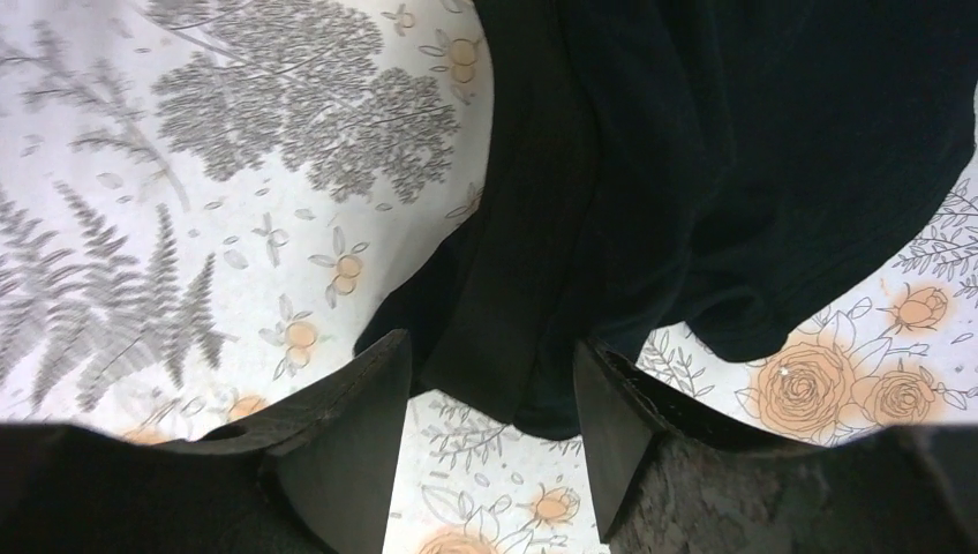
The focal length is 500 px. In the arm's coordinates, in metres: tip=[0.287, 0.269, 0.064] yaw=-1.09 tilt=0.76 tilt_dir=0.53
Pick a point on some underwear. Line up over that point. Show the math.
Underwear: pixel (692, 150)
Spot straight below the gripper: (497, 313)
Gap right in the image ~ 0.069 m
Gap up in the image ~ 0.060 m
Image right, in the arm's axes = (cos(yaw), sin(yaw)) = (cos(-1.09), sin(-1.09)) = (0.462, -0.887)
Image up, in the arm's axes = (-sin(yaw), cos(yaw)) = (0.887, 0.462)
Move = gap right * image right + gap up * image up = 0.069 * (0.462, -0.887) + 0.060 * (0.887, 0.462) = (0.085, -0.033) m
Goal = tip + move = (0.287, 0.269) + (0.085, -0.033) = (0.372, 0.236) m
Length of the move = sqrt(0.085**2 + (-0.033)**2) = 0.091 m
Lined up before the move (within 0.02 m)? 0.091 >= 0.02, so no
